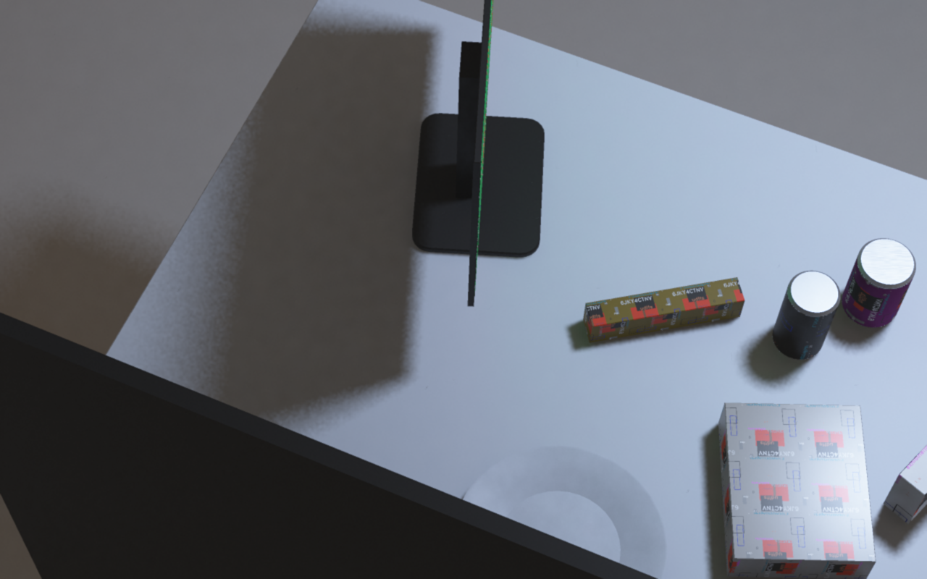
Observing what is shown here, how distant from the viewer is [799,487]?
2252mm

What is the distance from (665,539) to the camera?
2258mm

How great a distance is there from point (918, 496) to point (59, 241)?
1.793m

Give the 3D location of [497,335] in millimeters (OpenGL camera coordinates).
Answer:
(44, -59, -2414)

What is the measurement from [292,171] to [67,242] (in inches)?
40.62

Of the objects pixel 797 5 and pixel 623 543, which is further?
pixel 797 5

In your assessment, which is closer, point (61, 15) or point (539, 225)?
point (539, 225)

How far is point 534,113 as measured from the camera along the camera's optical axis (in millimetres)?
2588

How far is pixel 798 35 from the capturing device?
12.152ft

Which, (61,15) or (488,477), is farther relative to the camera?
(61,15)

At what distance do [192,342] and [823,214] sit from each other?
2.808 feet

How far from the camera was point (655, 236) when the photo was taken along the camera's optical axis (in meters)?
2.493

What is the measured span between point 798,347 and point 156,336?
0.818 metres

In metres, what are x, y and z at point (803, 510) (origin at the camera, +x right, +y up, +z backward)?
(0.406, -0.264, -2.237)

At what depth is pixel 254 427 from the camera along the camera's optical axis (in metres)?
1.767

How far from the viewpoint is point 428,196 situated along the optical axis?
8.221 ft

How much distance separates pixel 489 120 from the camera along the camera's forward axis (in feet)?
8.429
